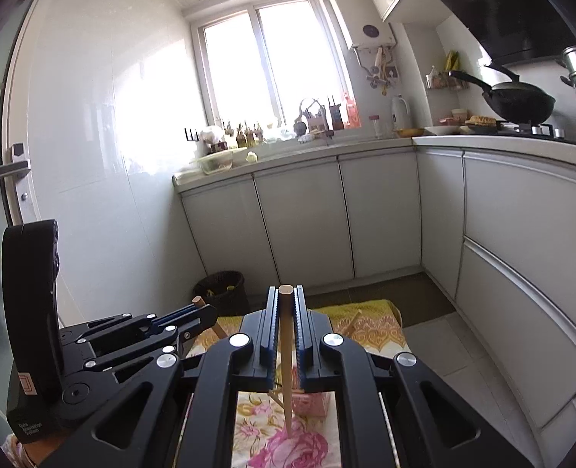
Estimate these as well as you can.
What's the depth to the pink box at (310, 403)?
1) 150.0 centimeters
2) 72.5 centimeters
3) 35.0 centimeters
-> 3
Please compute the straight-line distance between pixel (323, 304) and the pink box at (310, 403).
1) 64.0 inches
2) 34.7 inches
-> 2
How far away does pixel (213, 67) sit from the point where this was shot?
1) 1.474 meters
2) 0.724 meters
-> 1
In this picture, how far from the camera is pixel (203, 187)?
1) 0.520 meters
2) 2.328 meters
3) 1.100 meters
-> 3
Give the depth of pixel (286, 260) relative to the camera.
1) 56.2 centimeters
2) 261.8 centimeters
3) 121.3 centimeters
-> 3
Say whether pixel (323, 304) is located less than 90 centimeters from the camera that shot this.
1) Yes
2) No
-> 2
